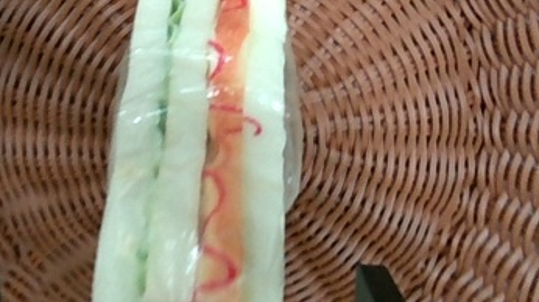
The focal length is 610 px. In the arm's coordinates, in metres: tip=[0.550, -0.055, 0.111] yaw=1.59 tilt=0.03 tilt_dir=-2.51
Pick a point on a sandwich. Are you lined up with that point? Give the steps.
Sandwich: at (197, 167)
Going straight down, the gripper lands at: (182, 274)
Error right in the picture ≈ 0.004 m
Error up in the picture ≈ 0.028 m
Picture right, in the arm's axes = (cos(yaw), sin(yaw)) = (cos(1.59), sin(1.59)) = (-0.019, 1.000)
Picture up, in the arm's axes = (-sin(yaw), cos(yaw)) = (-1.000, -0.019)
Move = error right · picture right + error up · picture up = 0.004 · (-0.019, 1.000) + 0.028 · (-1.000, -0.019) = (-0.028, 0.003) m
New position = tip + move = (0.550, -0.055) + (-0.028, 0.003) = (0.522, -0.052) m
Length of the move = √((-0.028)² + 0.003²) = 0.028 m
Lined up (within 0.02 m)? 0.028 ≥ 0.02, so no
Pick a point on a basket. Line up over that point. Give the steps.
Basket: at (472, 11)
Going straight down, the gripper lands at: (182, 274)
Error right in the picture ≈ 0.111 m
Error up in the picture ≈ 0.067 m
Picture right, in the arm's axes = (cos(yaw), sin(yaw)) = (cos(1.59), sin(1.59)) = (-0.019, 1.000)
Picture up, in the arm's axes = (-sin(yaw), cos(yaw)) = (-1.000, -0.019)
Move = error right · picture right + error up · picture up = 0.111 · (-0.019, 1.000) + 0.067 · (-1.000, -0.019) = (-0.069, 0.110) m
New position = tip + move = (0.550, -0.055) + (-0.069, 0.110) = (0.481, 0.055) m
Length of the move = √((-0.069)² + 0.110²) = 0.130 m
Lined up to begin with (within 0.02 m)? 0.130 ≥ 0.02, so no
